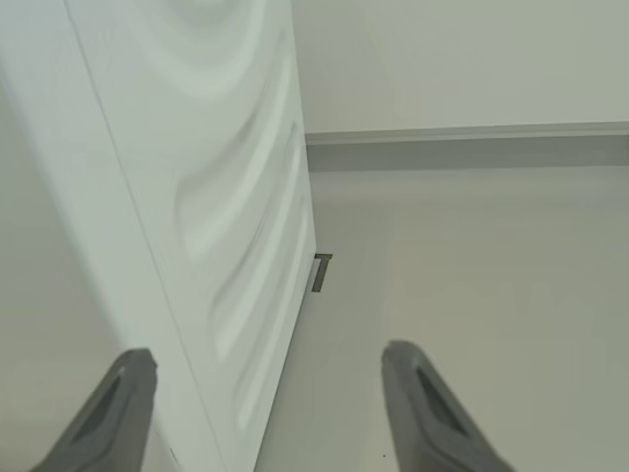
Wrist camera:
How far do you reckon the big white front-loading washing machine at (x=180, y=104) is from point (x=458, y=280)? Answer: It's about 48 cm.
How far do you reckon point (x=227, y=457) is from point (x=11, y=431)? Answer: It's about 16 cm.
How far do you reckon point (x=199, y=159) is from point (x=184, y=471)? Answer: It's about 21 cm.
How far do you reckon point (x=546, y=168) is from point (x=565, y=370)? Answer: It's about 40 cm.
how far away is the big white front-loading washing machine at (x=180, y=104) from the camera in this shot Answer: I'd estimate 35 cm.
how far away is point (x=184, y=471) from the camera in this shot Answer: Depth: 37 cm.
